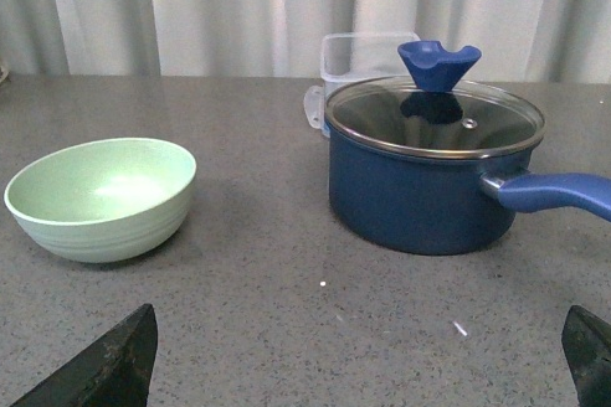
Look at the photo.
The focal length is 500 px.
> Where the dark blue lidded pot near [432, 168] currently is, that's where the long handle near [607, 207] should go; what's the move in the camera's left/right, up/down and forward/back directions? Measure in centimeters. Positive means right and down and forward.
[-7.7, -2.7, +7.1]
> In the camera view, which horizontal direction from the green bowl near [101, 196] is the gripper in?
right
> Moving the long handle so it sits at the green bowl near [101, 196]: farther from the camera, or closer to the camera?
farther
